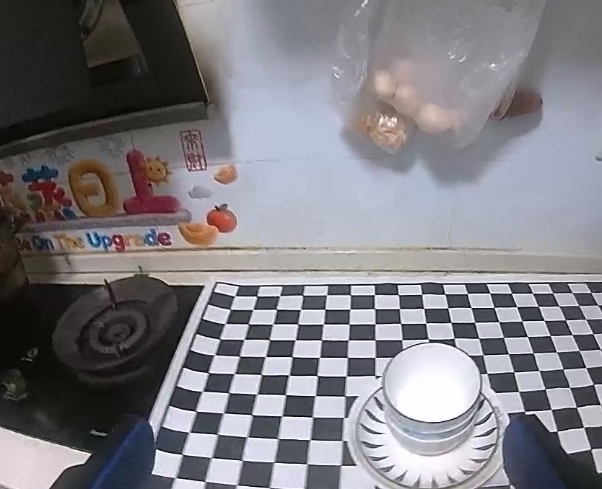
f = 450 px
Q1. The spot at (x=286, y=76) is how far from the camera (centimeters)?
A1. The spot at (x=286, y=76) sits about 62.2 cm away.

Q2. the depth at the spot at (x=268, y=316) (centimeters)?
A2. The camera is 72.2 cm from the spot at (x=268, y=316).

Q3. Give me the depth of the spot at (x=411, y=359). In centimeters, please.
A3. Around 44.5 cm.

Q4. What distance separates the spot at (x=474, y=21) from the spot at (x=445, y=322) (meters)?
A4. It's about 0.456 m.

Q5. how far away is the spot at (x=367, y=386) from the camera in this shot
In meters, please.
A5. It's 0.581 m away.

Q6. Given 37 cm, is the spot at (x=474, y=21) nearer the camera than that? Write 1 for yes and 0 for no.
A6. 0

